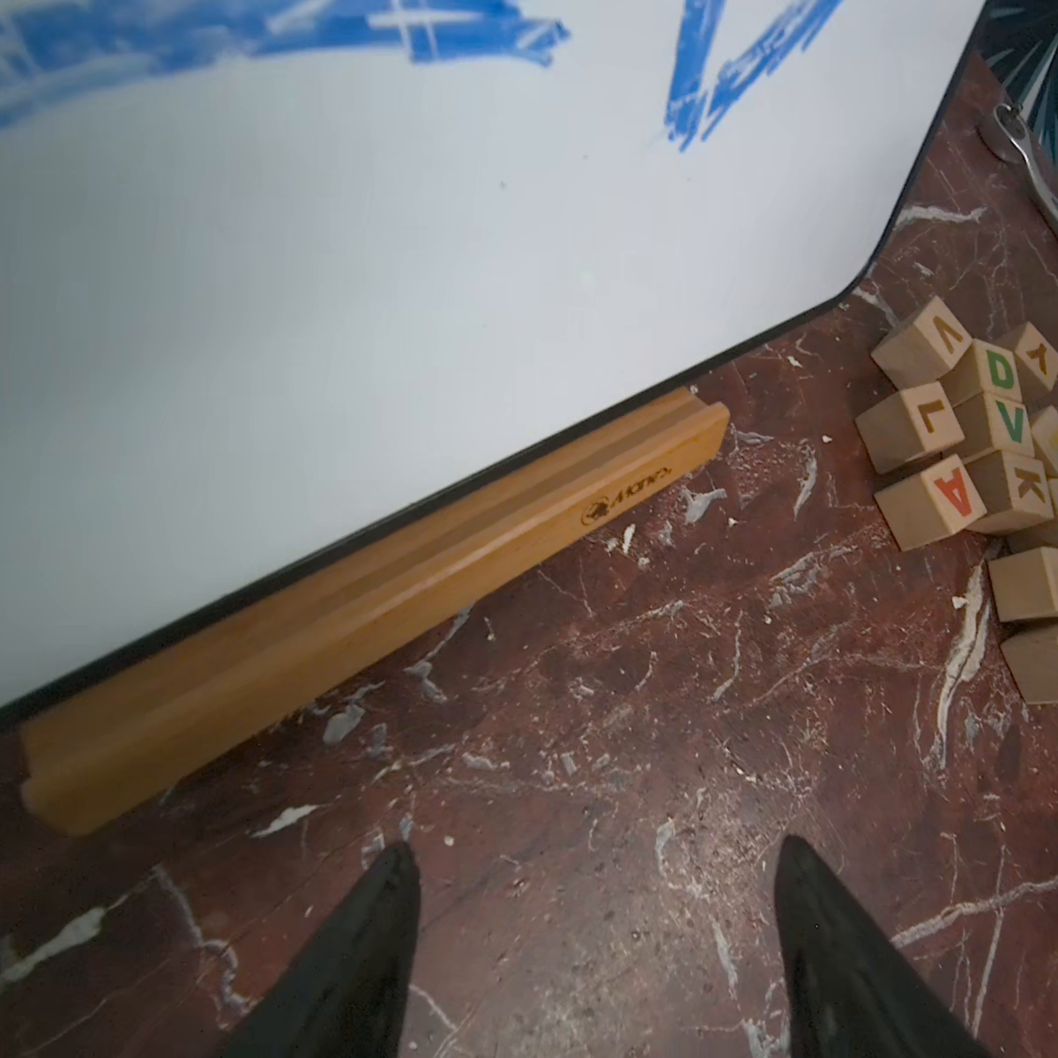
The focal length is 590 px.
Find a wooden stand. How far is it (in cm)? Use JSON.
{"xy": [134, 733], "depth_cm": 11.8}
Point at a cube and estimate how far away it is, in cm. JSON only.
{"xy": [934, 501], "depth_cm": 26.9}
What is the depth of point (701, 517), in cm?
25.5
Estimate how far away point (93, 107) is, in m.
0.074
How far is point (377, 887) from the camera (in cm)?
8.2
